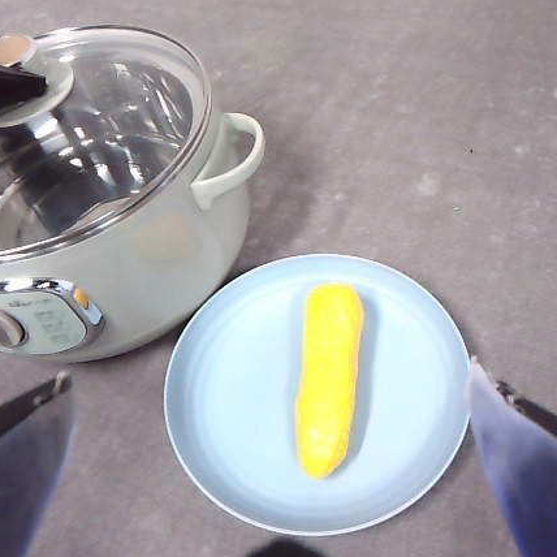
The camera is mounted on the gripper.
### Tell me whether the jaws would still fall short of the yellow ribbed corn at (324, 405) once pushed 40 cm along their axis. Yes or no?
No.

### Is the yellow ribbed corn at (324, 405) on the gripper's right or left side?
Right, as far as I can tell.

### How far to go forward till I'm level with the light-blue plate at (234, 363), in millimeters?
About 252 mm, forward only.

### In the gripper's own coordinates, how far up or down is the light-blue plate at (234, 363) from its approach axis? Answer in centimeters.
The up/down move of the end effector in its own frame that lines it up with the light-blue plate at (234, 363) is 13.6 cm down.

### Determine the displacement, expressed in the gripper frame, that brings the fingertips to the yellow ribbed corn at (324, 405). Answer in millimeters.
Move 30 mm right, 130 mm down and 189 mm forward.

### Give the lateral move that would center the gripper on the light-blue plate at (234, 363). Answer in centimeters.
2.9 cm left, approximately.

